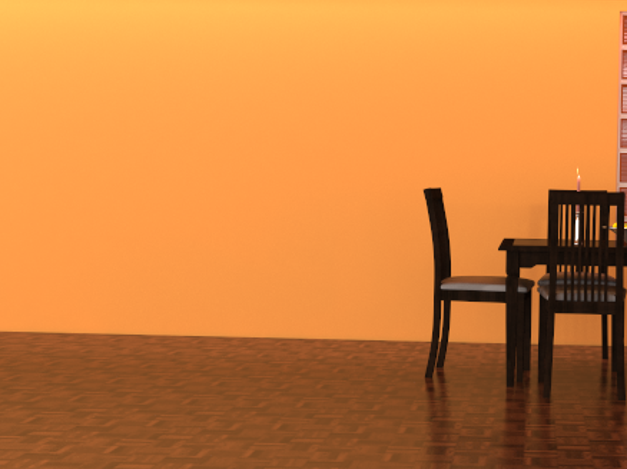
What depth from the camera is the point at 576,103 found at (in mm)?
6366

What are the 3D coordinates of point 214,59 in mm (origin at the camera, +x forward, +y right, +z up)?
(6681, -508, 909)

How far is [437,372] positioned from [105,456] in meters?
1.99

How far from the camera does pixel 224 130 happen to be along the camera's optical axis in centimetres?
669

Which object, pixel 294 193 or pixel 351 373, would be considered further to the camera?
pixel 294 193

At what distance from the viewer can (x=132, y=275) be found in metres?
6.80

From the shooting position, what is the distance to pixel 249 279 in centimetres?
670

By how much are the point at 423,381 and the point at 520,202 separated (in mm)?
1534

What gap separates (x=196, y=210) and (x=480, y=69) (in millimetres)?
1644

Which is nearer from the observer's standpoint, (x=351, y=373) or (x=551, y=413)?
(x=551, y=413)

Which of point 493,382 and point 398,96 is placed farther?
point 398,96

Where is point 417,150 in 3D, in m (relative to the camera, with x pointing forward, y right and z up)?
(6.52, 0.53, 0.43)

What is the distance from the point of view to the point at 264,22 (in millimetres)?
6628

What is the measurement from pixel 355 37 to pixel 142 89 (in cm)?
114

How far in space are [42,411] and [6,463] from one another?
0.84 m

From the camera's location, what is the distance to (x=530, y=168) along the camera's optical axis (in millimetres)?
6419

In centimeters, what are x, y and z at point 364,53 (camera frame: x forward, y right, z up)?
(655, 26, 93)

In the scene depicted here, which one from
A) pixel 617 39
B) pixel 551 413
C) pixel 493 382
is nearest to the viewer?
pixel 551 413

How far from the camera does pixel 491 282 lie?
5260mm

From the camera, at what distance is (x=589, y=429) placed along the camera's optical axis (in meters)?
4.21

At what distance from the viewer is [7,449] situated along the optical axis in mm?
3965

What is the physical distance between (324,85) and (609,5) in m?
1.52

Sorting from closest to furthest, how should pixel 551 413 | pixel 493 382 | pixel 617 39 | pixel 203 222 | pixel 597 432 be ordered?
pixel 597 432 < pixel 551 413 < pixel 493 382 < pixel 617 39 < pixel 203 222
